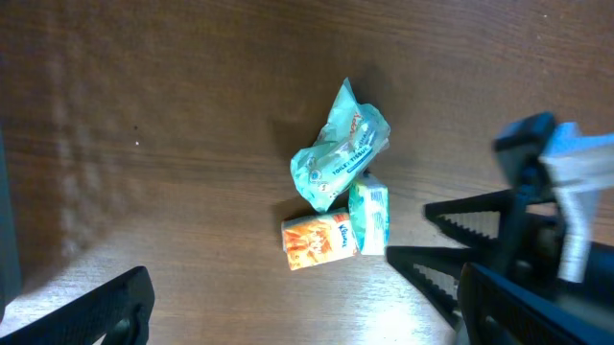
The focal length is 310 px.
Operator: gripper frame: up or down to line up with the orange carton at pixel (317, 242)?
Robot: down
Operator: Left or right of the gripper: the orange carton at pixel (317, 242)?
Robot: right
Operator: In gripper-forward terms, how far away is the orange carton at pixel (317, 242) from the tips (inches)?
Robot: 7.7
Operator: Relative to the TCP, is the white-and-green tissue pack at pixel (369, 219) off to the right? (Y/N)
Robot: Y
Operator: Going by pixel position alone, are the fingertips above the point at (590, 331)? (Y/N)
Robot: Y
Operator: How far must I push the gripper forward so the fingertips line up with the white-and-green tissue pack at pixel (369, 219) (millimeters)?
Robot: 183
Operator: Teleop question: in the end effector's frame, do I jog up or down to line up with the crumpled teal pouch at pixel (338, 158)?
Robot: down
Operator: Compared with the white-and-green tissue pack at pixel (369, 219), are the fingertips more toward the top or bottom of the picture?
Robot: bottom
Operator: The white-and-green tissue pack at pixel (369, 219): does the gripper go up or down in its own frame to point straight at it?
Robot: down
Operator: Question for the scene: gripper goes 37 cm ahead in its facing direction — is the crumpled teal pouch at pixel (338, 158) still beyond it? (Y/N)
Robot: N
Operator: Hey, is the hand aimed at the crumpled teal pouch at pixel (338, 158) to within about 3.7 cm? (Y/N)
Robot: N
